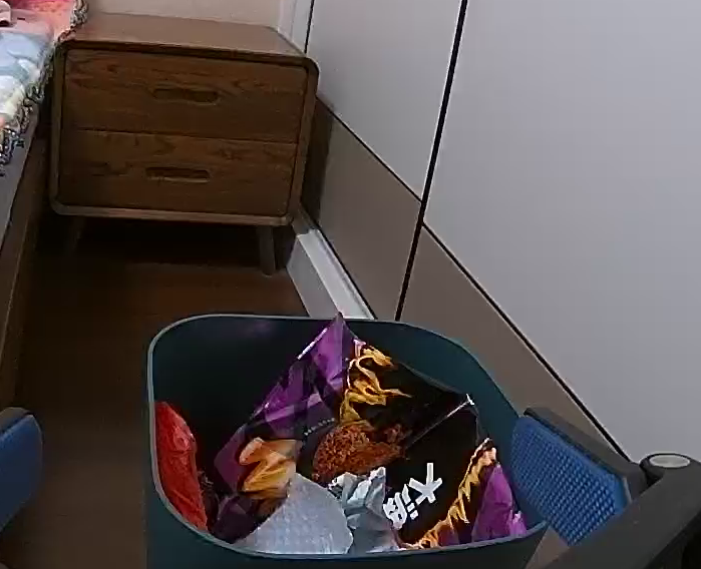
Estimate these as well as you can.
1. Which one is more distant from the lens: the spot at (93, 282) or the spot at (335, 521)? Answer in a sentence.
It would be the spot at (93, 282).
2. In this picture, how far from the camera is the spot at (69, 153)? (in feet) Tell me briefly.
Close to 3.9ft.
3. What's the camera's distance to the spot at (592, 48)? (in feet) Tell me briefly.
2.1ft, roughly.
4. From the camera's point of view, which is nearer: the spot at (235, 167) or the spot at (407, 379)? Tell me briefly.
Closer: the spot at (407, 379)
5. Estimate the real-world distance between the spot at (335, 521) and the spot at (407, 379). (in feet) Tell me briefly.
Around 0.3ft.
6. What distance is the spot at (134, 276) from the camera at? (in feet) Tell me briefly.
Around 4.3ft.
